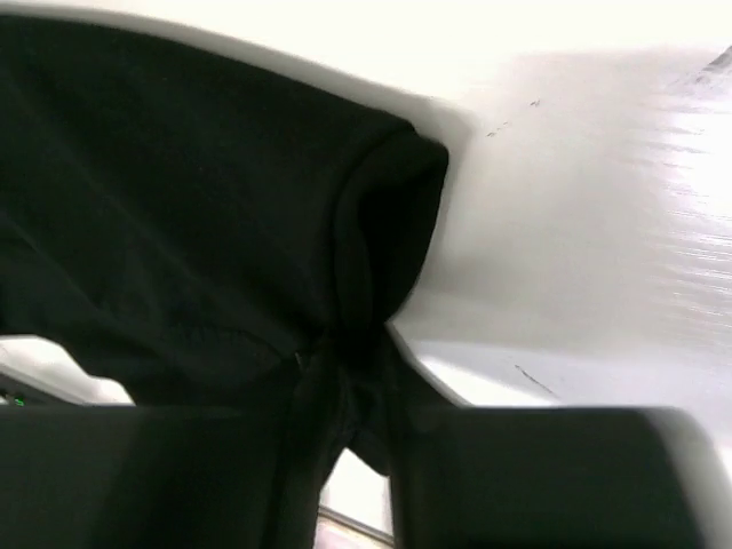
[request] Find the clothing and give the pixel. It may not be in the frame, in which case answer "N/A".
[reply] column 172, row 229
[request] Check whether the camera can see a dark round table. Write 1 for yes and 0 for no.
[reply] 0
